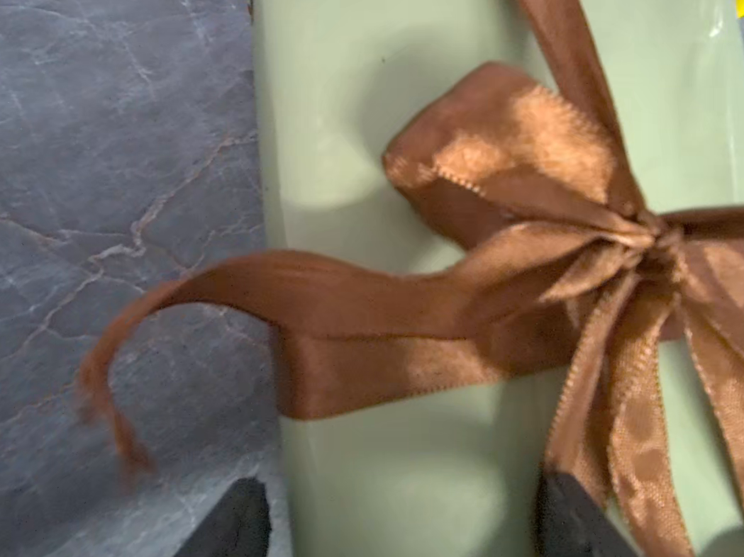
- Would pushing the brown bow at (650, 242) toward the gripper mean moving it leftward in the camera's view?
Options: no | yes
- yes
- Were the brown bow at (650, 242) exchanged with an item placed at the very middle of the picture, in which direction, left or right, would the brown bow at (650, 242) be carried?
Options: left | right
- left
